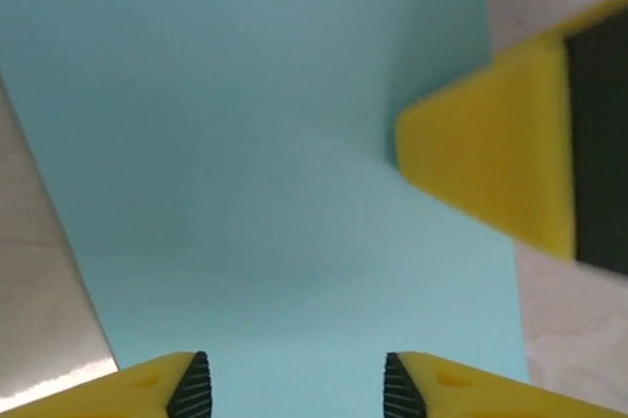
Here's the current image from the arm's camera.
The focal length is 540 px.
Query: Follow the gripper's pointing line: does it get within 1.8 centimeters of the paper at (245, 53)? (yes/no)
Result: no
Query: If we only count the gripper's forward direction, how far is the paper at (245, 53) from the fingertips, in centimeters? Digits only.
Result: 6.3
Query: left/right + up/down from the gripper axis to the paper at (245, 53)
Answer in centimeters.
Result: left by 1.2, up by 4.2
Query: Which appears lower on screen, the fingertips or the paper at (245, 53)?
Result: the fingertips
